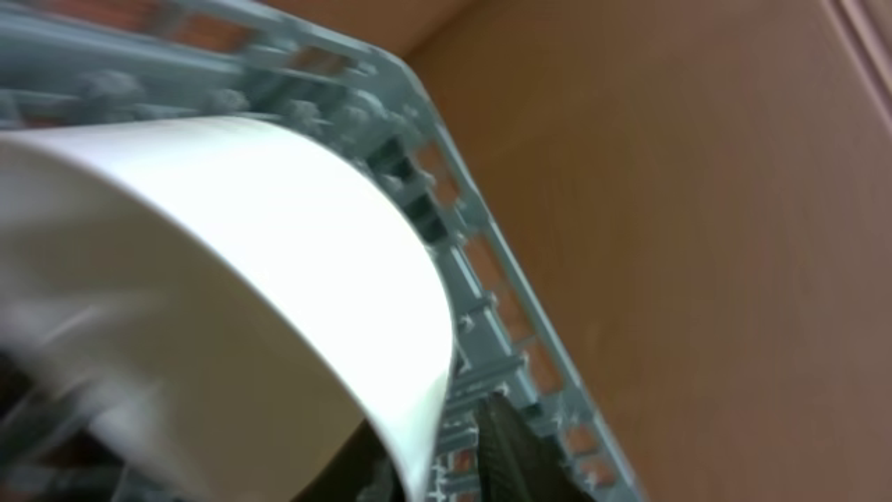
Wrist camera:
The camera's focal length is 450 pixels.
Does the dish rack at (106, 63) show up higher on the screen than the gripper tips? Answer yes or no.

Yes.

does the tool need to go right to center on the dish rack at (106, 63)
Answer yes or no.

no

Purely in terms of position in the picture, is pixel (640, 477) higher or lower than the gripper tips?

In the picture, pixel (640, 477) appears lower than the gripper tips.

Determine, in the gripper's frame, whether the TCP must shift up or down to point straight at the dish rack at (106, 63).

It's up in the gripper's frame.

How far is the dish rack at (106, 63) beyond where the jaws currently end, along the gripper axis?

Roughly 16.4 cm ahead of the tips.

